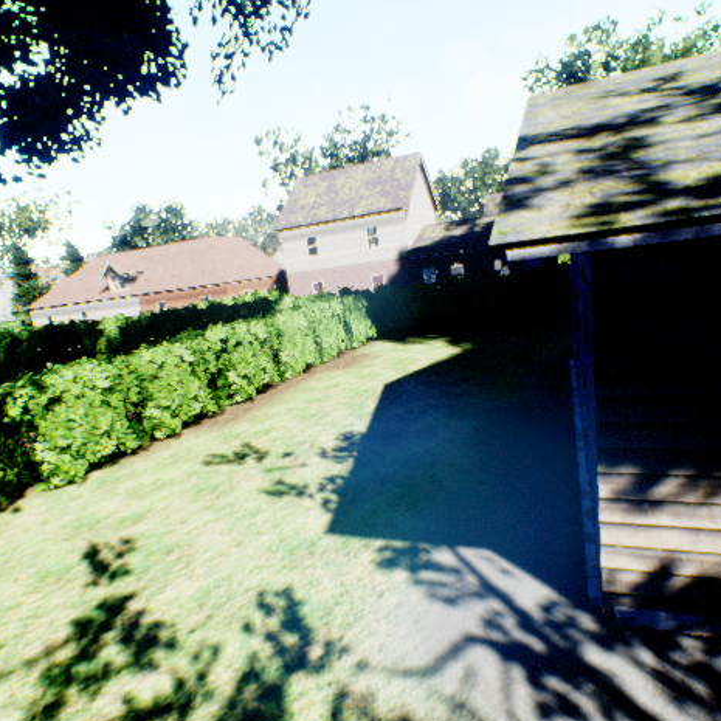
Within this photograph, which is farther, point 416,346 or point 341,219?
point 341,219

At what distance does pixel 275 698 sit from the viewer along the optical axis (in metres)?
4.28

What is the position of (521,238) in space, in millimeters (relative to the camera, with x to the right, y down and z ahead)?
(950, -720, 2942)

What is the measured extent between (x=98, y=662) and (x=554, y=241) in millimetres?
5737

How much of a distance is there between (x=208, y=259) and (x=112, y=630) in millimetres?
43243

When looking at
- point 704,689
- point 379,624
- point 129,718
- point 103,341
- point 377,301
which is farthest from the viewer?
point 103,341

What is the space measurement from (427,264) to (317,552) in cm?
3141

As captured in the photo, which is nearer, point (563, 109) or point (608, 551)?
point (608, 551)

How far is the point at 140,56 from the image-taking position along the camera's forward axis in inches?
622

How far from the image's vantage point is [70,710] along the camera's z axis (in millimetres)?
4432

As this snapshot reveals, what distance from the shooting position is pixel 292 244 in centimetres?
3936

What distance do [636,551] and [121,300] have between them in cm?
5006

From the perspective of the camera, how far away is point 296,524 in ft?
23.6

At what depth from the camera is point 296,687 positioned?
4.36m

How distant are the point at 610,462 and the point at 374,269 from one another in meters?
34.0

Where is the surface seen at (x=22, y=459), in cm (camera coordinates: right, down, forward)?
(-654, 193, 954)

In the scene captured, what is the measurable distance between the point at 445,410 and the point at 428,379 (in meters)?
3.13

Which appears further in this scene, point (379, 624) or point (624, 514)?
point (379, 624)

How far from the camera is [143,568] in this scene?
6.60 meters

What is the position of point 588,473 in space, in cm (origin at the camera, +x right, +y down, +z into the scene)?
(301, 150, 654)

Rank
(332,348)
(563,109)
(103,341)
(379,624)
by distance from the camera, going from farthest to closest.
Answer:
(103,341) → (332,348) → (563,109) → (379,624)

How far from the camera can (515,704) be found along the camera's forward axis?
3.92 m

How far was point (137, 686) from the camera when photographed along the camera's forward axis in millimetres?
4616
